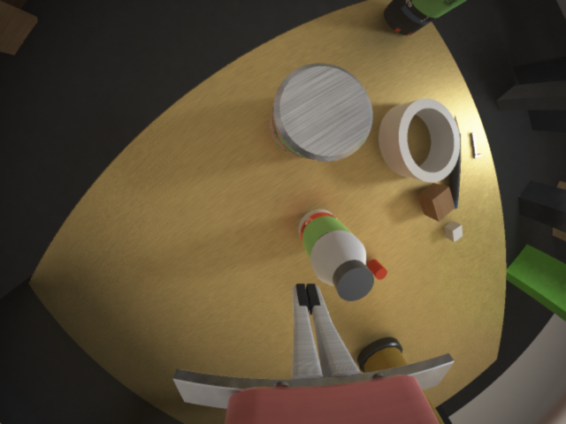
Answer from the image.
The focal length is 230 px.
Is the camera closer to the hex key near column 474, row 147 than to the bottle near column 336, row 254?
No.
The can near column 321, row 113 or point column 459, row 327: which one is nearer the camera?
can near column 321, row 113
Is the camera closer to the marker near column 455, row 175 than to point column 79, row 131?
Yes.
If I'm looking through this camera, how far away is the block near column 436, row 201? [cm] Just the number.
25.7
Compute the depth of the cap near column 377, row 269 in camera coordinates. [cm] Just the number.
28.3
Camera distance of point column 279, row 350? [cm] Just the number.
34.1
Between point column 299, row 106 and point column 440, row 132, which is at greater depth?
point column 440, row 132
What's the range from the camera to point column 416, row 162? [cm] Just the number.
27.7
